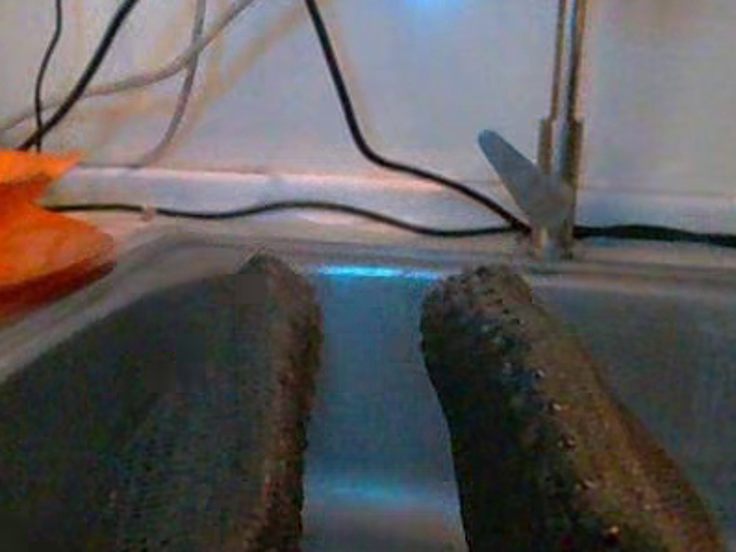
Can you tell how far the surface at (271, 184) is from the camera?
55.1 centimeters
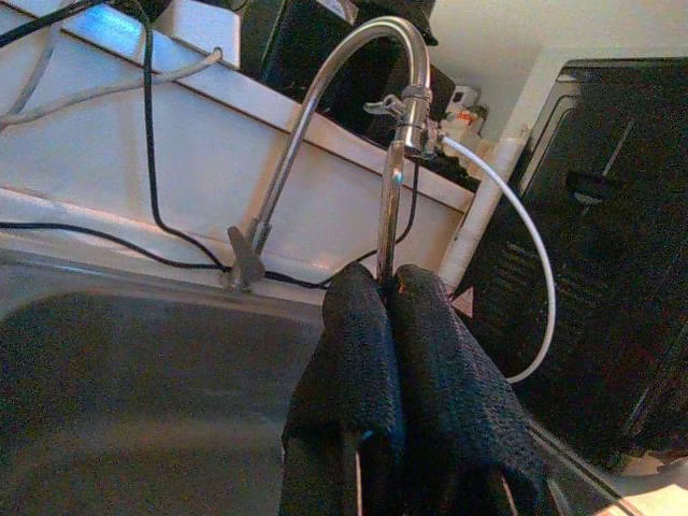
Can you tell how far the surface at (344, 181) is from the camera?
61.2 centimeters
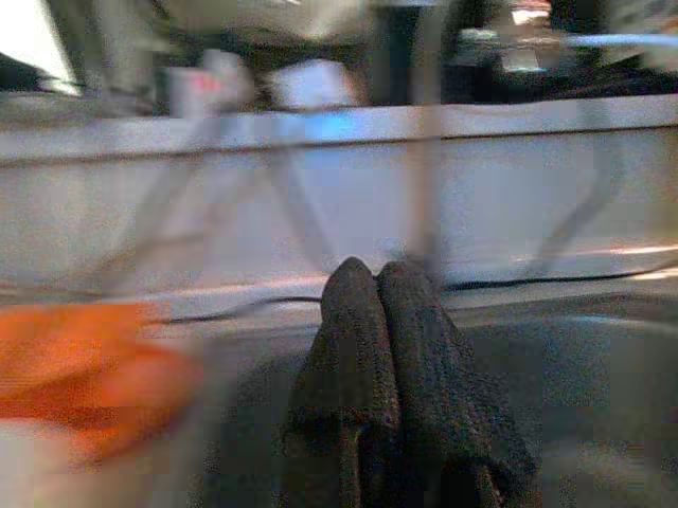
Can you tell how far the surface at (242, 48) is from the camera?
50.8 centimeters
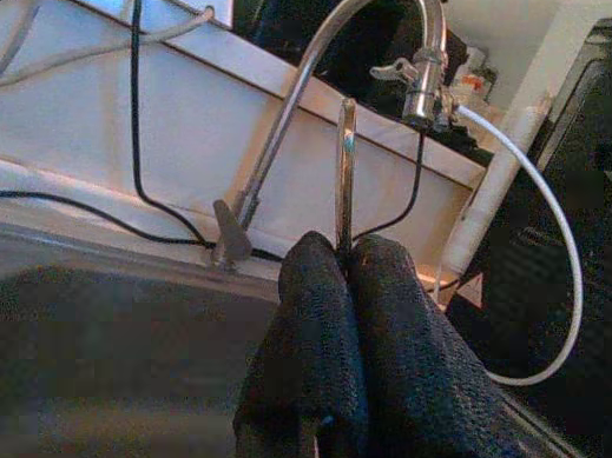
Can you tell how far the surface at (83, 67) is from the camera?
42.6 centimeters
